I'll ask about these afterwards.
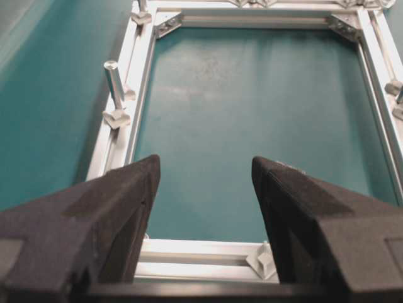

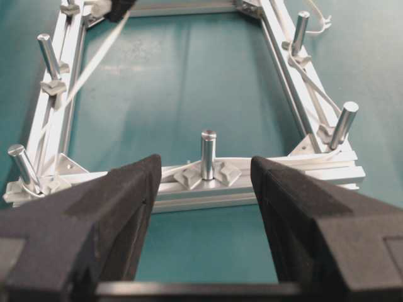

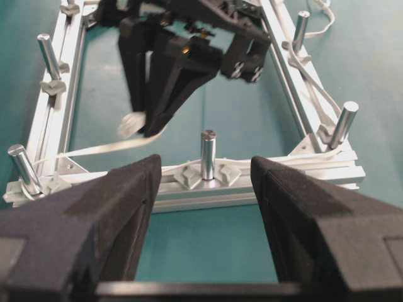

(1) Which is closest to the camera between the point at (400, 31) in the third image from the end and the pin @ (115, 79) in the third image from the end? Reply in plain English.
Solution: Should be the pin @ (115, 79) in the third image from the end.
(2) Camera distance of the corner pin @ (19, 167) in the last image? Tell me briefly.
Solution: Roughly 311 millimetres from the viewpoint.
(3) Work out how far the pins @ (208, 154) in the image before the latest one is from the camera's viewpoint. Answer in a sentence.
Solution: It's about 327 millimetres away.
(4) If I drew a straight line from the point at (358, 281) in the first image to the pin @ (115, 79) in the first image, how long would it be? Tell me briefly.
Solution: About 314 millimetres apart.
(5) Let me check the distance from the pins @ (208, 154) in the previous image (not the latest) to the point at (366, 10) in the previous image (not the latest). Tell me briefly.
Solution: Looks like 425 millimetres.
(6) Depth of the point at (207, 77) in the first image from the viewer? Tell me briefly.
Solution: About 467 millimetres from the camera.
